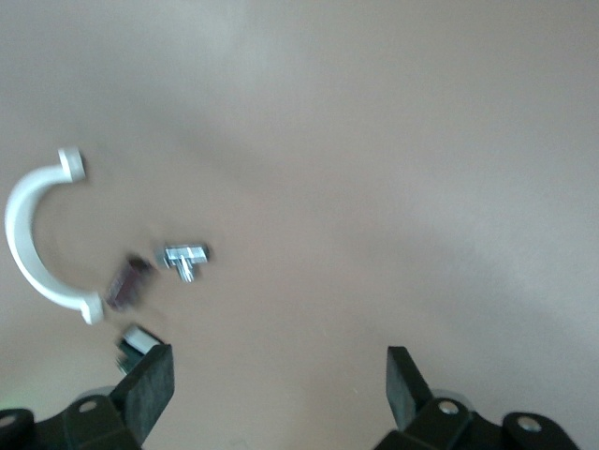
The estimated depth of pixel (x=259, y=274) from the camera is 0.423 metres.
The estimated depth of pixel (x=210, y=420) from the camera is 0.473 metres.
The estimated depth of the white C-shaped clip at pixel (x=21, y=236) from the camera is 0.428 metres.
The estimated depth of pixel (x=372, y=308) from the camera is 0.419 metres.
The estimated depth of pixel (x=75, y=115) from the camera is 0.404 metres.
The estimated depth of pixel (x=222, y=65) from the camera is 0.378 metres.
